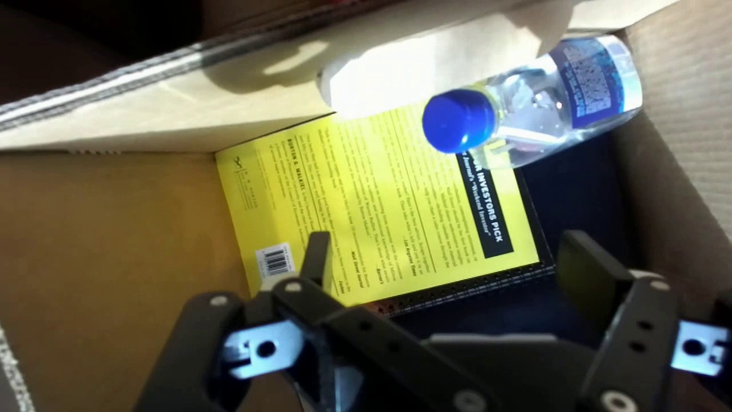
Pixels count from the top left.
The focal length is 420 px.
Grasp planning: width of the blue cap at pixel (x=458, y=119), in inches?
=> About 1.3 inches.
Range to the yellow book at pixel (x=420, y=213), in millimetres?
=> About 297 millimetres.
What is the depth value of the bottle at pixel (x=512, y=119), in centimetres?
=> About 20.3 centimetres.
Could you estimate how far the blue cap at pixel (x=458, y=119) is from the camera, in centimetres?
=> About 18.6 centimetres.
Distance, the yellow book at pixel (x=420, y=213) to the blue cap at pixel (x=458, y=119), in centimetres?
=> About 11.9 centimetres.
